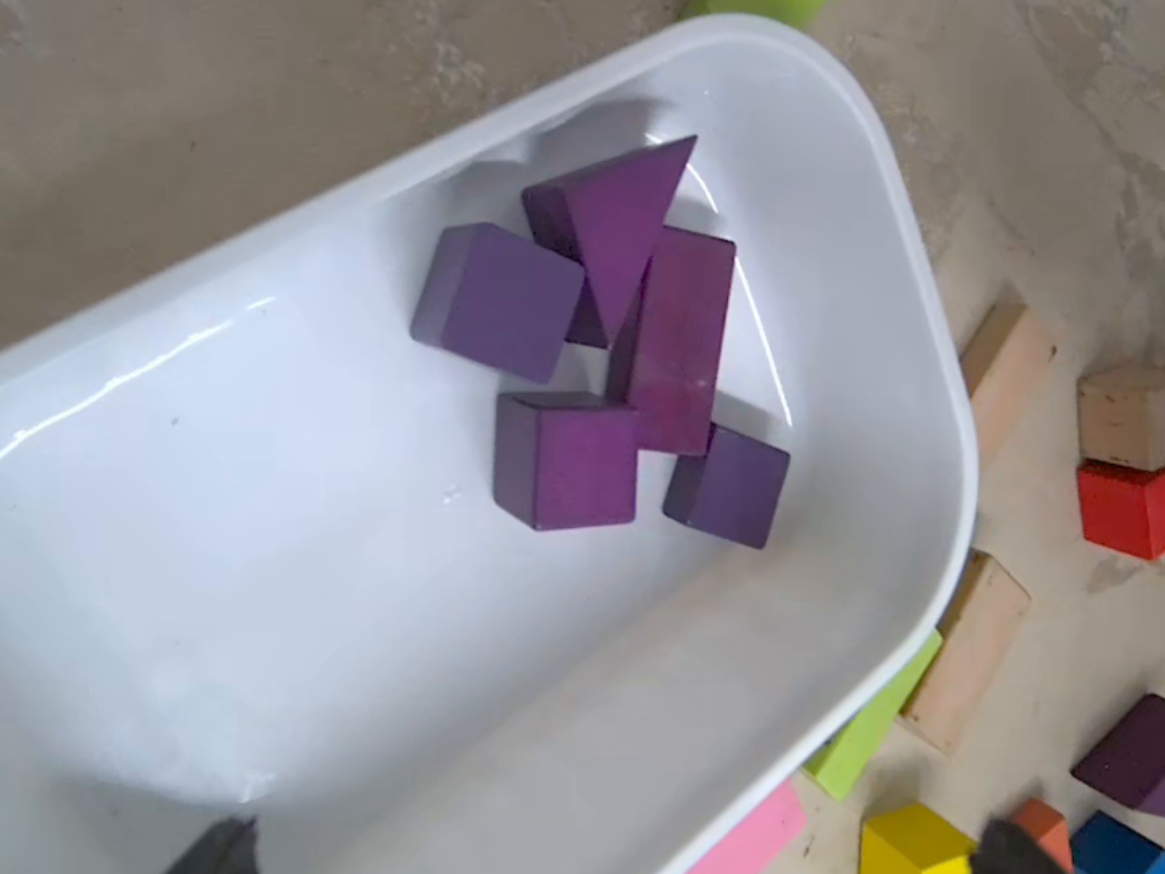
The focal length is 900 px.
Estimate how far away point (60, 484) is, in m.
0.197
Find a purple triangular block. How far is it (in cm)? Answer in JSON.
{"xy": [595, 215], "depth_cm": 21.9}
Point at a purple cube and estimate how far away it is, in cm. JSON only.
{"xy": [720, 499], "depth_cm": 26.3}
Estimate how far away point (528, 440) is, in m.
0.223
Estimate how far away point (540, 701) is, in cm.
25.5
